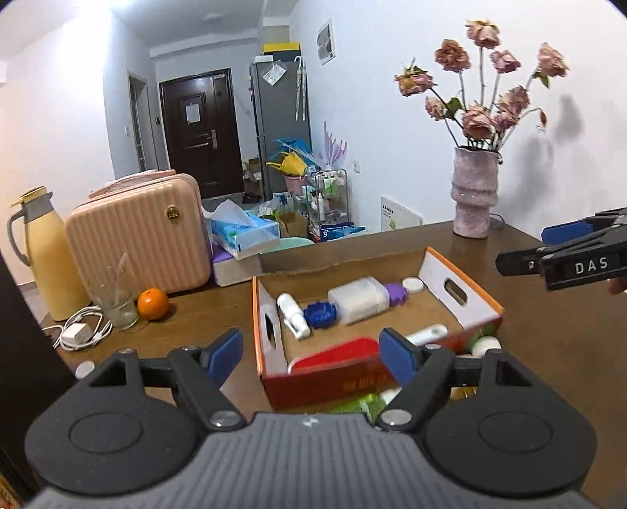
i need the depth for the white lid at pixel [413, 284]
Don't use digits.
fifty-three centimetres
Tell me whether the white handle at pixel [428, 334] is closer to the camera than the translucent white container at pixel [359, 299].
yes
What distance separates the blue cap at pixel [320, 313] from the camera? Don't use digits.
forty-six centimetres
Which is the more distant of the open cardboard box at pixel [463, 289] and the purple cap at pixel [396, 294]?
the purple cap
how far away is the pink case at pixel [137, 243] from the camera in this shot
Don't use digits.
fifty centimetres
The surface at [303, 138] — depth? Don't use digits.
two hundred ninety-seven centimetres
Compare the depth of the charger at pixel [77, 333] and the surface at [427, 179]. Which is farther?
the surface at [427, 179]
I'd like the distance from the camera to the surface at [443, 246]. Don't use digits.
sixty-nine centimetres
